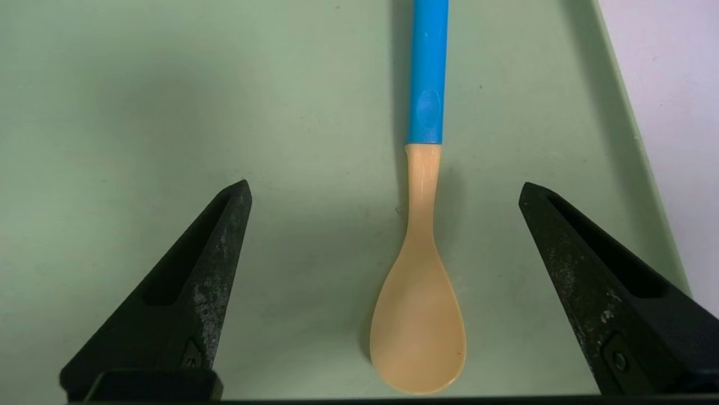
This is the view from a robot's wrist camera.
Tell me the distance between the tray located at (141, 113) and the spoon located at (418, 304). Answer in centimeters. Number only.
14.5
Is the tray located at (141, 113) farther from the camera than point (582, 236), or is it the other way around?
tray located at (141, 113)
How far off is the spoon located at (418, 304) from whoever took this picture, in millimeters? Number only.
155
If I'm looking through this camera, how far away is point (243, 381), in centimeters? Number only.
15.7
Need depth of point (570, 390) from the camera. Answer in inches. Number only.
6.5
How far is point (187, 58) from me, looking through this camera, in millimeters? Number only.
156
